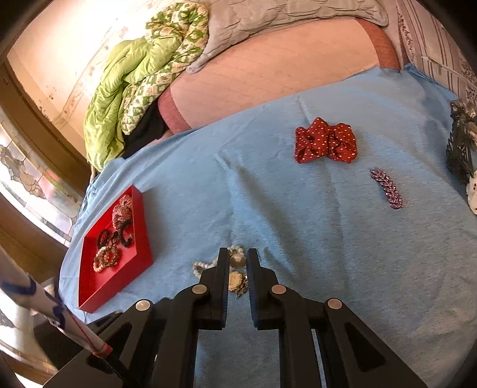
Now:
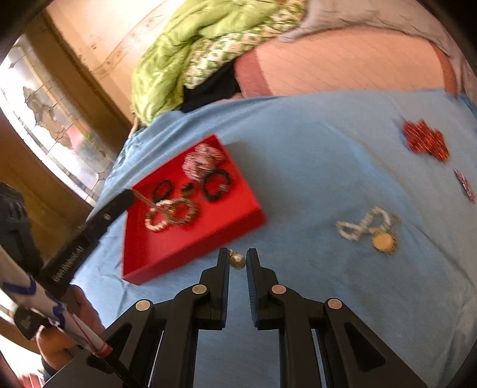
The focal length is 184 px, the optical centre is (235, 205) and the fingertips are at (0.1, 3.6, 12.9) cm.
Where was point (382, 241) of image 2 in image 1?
[233, 280]
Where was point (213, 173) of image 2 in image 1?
[126, 223]
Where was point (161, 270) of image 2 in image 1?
[101, 301]
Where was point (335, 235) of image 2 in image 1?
[191, 274]
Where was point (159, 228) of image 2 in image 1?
[99, 270]
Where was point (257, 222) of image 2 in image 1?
[147, 263]
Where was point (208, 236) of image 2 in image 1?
[121, 276]
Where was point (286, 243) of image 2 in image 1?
[161, 281]
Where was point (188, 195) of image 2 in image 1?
[116, 242]
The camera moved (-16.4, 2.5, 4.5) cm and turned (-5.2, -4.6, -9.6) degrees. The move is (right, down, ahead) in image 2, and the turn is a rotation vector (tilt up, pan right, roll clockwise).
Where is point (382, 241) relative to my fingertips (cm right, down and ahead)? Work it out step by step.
Match in image 1: (233, 280)
Lens distortion: too large to triangulate
Depth by eye ≈ 15.0 cm
Right of the camera ≈ 16.2 cm
Down from the camera ≈ 3.9 cm
From the fingertips = (right, down, depth) − fingertips = (16.2, 3.9, 15.0) − (0.1, 3.6, 12.9) = (16.1, 0.3, 2.1) cm
Is that point where the fingertips would close? no
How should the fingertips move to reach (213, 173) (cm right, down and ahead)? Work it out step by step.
Match in image 1: (126, 223)
Lens distortion: too large to triangulate
Depth by eye ≈ 30.8 cm
Right of the camera = (x − centre x) × depth / focal length = (213 − 235) × 30.8 / 184 = -3.7 cm
Down from the camera = (y − centre y) × depth / focal length = (173 − 205) × 30.8 / 184 = -5.4 cm
From the fingertips = (right, down, depth) − fingertips = (-3.7, -5.4, 30.8) − (0.1, 3.6, 12.9) = (-3.8, -9.0, 17.9) cm
Is that point where the fingertips would close? no
